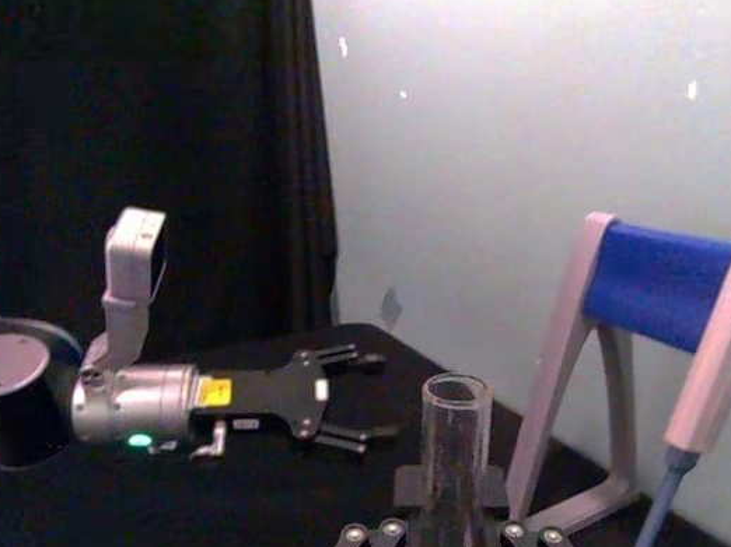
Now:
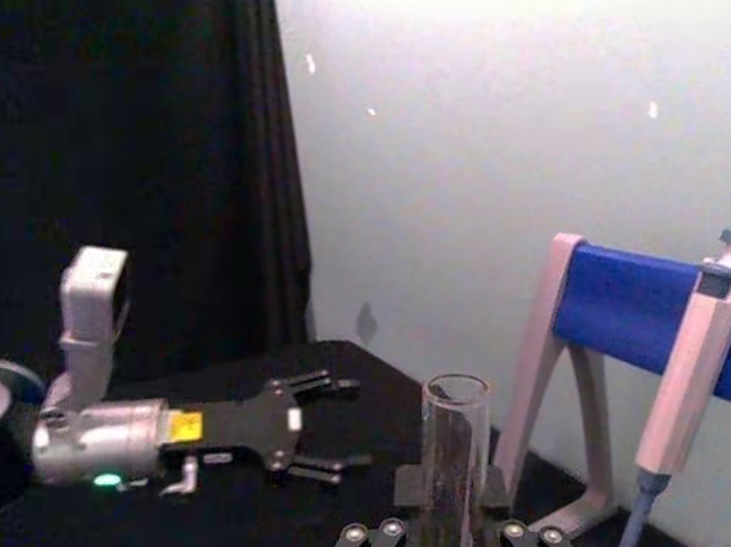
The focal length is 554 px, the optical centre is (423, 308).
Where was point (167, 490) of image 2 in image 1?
[197, 452]
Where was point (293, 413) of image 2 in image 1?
[320, 384]
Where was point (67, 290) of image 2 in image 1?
[109, 249]
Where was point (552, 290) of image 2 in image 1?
[583, 269]
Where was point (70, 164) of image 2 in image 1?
[107, 142]
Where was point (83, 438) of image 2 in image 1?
[118, 398]
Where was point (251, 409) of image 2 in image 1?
[279, 378]
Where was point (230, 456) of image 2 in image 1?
[258, 423]
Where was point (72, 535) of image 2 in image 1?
[103, 497]
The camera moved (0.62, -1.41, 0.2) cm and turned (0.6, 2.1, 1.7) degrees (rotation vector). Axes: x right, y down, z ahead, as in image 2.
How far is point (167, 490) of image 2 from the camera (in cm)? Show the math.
Same point in image 1: (197, 452)
Lens distortion: small
With the camera's turn undone = (197, 452) rotated by (-0.6, -2.1, -1.7) degrees = (177, 468)
Parallax in y = 468 - 490 = -22 px
Pixels from centre = 468 - 308 = 160 px
Depth = (focal length * move down - pixels from centre * move ahead) / parallax = (554 * (-1.41) - 160 * 0.2) / (-22) = (-781.14 - 32) / (-22) = -813.14 / (-22) = 37.0 cm
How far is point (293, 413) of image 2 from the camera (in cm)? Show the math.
Same point in image 1: (320, 384)
Lens distortion: small
With the camera's turn undone = (320, 384) rotated by (-0.6, -2.1, -1.7) degrees = (301, 394)
Parallax in y = 394 - 413 = -19 px
Pixels from centre = 394 - 308 = 86 px
Depth = (focal length * move down - pixels from centre * move ahead) / parallax = (554 * (-1.41) - 86 * 0.2) / (-19) = (-781.14 - 17.2) / (-19) = -798.34 / (-19) = 42.0 cm
